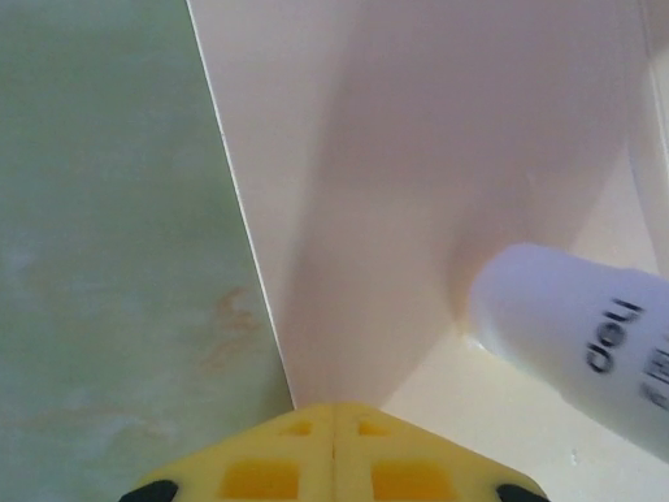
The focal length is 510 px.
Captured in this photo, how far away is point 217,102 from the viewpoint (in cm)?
8.5

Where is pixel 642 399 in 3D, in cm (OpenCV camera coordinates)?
(4.2, 2.0, 7.0)

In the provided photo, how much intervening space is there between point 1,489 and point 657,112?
0.160 m

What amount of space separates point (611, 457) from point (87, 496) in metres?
0.115

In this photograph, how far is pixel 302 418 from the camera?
85mm

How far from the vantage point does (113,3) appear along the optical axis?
0.079 metres

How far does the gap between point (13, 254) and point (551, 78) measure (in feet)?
0.368

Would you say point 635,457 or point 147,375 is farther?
point 635,457

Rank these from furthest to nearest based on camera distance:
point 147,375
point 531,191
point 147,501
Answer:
point 531,191 → point 147,375 → point 147,501

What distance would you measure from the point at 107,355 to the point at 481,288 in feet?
0.226

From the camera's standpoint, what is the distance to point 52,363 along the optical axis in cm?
7.8

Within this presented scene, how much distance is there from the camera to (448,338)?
104 mm

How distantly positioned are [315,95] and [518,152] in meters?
0.048

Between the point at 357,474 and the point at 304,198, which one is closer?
the point at 357,474

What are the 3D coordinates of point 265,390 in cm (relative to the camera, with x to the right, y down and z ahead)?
(-1.2, 2.5, 9.1)

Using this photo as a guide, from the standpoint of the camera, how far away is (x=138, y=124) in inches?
3.20

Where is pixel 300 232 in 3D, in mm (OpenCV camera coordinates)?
(-6, -3, 92)

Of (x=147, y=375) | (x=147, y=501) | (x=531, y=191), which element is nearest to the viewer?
(x=147, y=501)

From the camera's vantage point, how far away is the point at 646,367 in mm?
70

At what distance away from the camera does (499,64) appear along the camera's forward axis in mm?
109

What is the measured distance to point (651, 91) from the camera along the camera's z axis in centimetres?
12.9

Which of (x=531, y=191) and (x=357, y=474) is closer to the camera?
(x=357, y=474)

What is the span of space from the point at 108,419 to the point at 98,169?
40 millimetres
